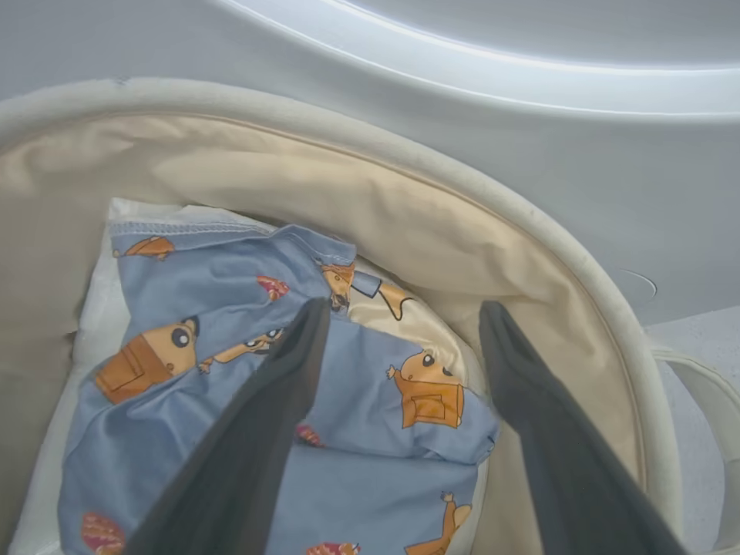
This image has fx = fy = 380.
The z-distance from the camera to the spot at (378, 303) is 23.4 centimeters.
The z-distance from the camera to the spot at (452, 483) is 20.1 centimeters.
The z-distance from the camera to the spot at (462, 58) is 14.8 centimeters.
The z-distance from the camera to the spot at (35, 270) is 20.8 centimeters.
